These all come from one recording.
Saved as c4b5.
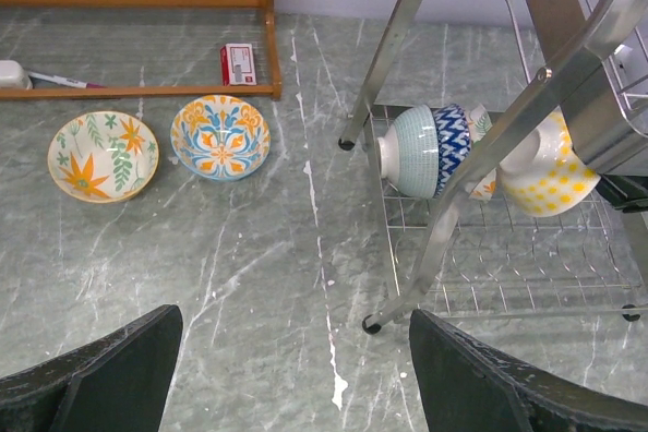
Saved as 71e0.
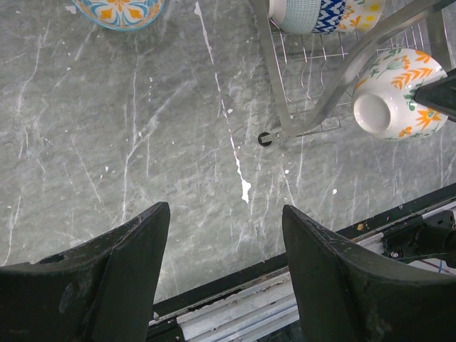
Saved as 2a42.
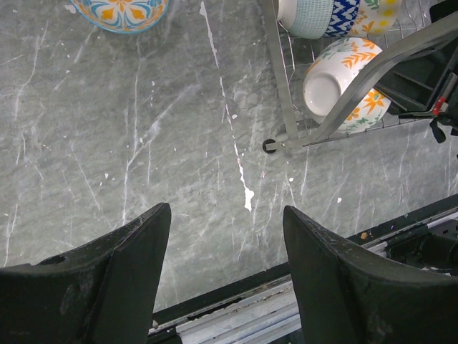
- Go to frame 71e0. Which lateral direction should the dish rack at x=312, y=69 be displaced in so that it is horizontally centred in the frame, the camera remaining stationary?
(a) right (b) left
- b
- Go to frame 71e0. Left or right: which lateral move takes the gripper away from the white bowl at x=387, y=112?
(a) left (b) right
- a
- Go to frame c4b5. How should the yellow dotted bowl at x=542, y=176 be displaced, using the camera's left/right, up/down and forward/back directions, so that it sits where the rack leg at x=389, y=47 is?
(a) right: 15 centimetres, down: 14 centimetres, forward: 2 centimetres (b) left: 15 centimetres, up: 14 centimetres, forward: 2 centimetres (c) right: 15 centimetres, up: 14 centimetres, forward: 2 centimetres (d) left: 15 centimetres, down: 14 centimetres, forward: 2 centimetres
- b
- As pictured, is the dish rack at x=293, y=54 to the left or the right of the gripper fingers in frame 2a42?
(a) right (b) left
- a
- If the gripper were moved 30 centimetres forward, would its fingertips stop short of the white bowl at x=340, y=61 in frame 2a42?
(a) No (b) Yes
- a
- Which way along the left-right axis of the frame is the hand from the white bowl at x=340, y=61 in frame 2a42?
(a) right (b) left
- b
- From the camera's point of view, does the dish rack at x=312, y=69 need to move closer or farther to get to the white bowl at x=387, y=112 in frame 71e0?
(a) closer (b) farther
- a
